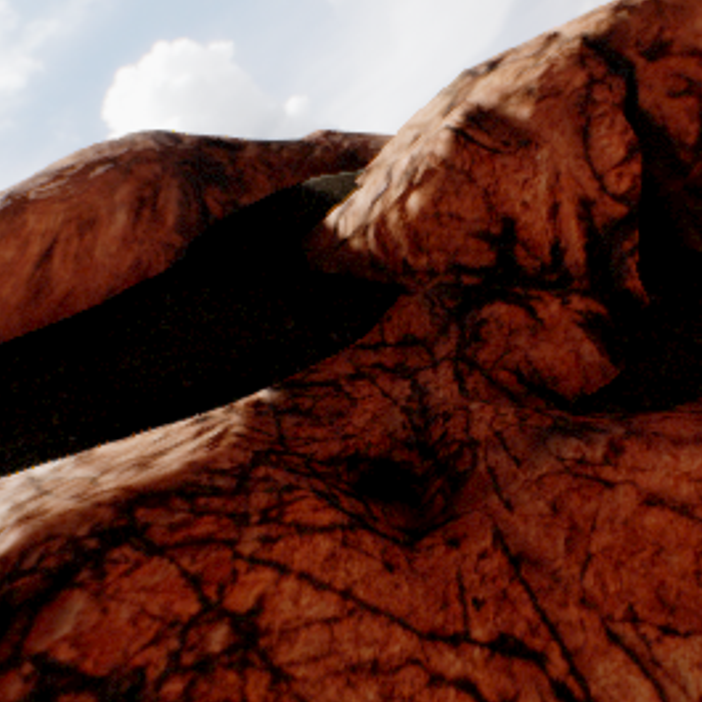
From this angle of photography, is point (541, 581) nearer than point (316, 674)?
No

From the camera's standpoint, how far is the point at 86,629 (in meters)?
3.54

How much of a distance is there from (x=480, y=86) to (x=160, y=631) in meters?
5.65

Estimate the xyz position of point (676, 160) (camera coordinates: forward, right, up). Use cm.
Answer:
(654, 260, 152)

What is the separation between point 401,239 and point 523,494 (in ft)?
7.88

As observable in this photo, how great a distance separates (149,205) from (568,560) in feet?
17.7

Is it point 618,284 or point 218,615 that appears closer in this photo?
point 218,615

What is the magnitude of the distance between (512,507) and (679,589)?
0.97 metres

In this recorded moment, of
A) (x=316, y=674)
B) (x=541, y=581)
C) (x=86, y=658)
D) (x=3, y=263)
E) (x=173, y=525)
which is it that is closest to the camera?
(x=86, y=658)

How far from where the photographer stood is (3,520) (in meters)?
4.18

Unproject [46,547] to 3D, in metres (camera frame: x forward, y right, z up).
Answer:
(3.84, -1.32, -0.86)

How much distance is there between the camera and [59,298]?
289 inches

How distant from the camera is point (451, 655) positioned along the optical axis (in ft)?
13.1

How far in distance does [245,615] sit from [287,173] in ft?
21.0

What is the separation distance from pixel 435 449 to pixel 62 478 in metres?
2.12

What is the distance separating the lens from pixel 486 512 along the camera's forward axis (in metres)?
4.62

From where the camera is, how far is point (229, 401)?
591 cm

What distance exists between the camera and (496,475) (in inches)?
190

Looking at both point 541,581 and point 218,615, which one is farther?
point 541,581

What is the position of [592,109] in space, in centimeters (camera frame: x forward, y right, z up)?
(640, 187, 186)

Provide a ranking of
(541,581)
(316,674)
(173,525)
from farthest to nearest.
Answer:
(541,581) → (173,525) → (316,674)

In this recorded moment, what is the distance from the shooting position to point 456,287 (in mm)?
6064

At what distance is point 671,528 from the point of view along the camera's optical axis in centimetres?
450
